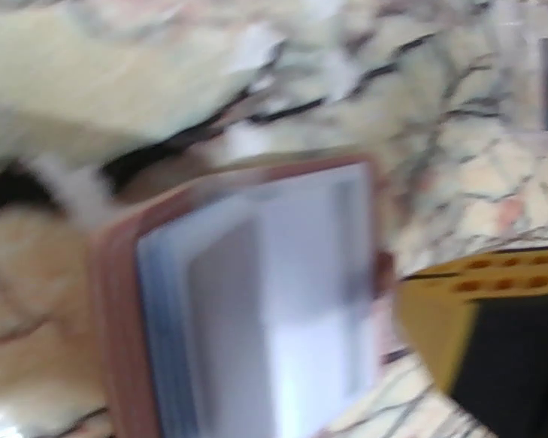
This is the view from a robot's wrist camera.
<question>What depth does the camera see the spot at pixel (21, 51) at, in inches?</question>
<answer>Approximately 4.1 inches</answer>
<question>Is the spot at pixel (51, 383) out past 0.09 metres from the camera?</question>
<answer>Yes</answer>
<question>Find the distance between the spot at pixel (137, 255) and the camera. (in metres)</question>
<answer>Approximately 0.086 metres</answer>
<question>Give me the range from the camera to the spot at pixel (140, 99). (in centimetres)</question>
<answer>Approximately 13.1 centimetres</answer>
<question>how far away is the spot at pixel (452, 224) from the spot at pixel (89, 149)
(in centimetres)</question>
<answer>Approximately 21.2 centimetres</answer>
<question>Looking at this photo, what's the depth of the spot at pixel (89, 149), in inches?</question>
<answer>Approximately 4.8 inches</answer>
